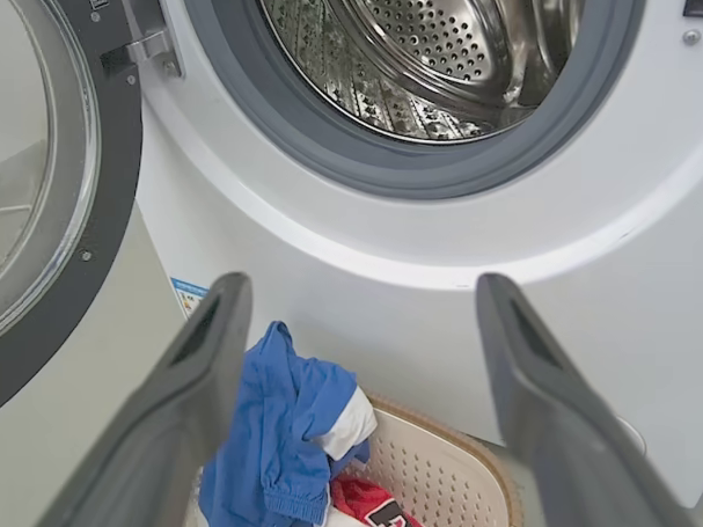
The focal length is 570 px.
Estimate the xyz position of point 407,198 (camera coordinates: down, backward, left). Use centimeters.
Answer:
(-5.5, -48.5, -4.6)

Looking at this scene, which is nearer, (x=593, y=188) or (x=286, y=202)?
(x=593, y=188)

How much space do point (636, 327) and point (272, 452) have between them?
0.33 m

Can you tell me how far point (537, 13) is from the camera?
70.4 cm

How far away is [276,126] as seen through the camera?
510 mm

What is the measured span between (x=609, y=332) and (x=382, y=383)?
0.856 ft

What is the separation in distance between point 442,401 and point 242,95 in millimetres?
364

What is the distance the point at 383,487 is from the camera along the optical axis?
1.928 ft

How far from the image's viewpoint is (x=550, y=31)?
70.4 centimetres

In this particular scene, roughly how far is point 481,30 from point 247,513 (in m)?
0.63

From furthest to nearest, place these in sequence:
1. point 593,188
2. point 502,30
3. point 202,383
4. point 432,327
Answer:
point 502,30, point 432,327, point 593,188, point 202,383

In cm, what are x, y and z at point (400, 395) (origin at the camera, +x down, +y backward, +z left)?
(14.4, -63.2, -5.2)

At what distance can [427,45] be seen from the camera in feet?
2.58

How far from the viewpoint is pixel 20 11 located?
0.41 meters

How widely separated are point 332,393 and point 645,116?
333 mm

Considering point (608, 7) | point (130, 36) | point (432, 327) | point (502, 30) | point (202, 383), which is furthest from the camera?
point (502, 30)

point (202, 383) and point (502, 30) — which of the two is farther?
point (502, 30)

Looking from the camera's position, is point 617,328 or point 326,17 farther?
point 326,17

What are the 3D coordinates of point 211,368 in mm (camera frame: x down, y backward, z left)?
(17, -92, 22)

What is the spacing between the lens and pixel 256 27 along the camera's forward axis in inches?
20.26

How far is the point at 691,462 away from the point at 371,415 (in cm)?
28.4

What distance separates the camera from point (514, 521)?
42.6 cm

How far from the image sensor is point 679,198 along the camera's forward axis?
14.23 inches
